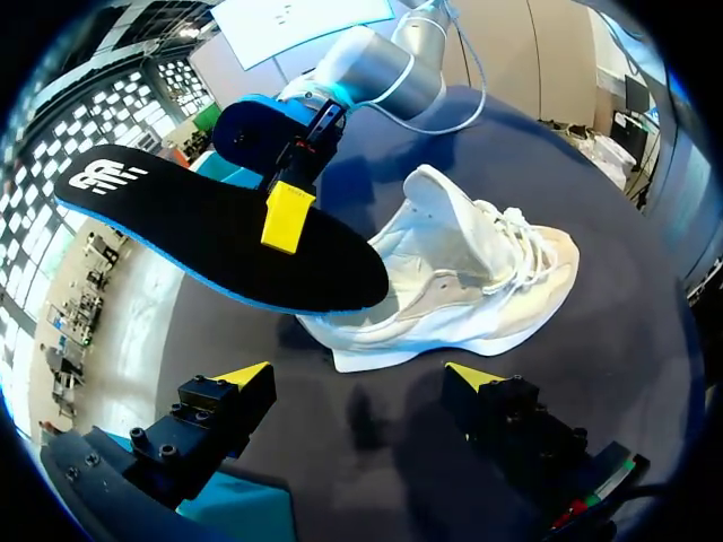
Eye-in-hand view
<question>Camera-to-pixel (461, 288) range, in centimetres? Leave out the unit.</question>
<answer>14.0</answer>
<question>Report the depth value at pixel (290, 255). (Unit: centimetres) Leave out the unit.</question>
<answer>13.3</answer>
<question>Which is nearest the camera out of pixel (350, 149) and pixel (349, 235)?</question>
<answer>pixel (349, 235)</answer>
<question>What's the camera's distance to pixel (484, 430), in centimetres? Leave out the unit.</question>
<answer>6.4</answer>
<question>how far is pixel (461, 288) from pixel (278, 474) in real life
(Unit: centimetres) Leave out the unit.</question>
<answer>26.6</answer>
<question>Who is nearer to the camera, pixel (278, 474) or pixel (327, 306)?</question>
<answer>pixel (327, 306)</answer>
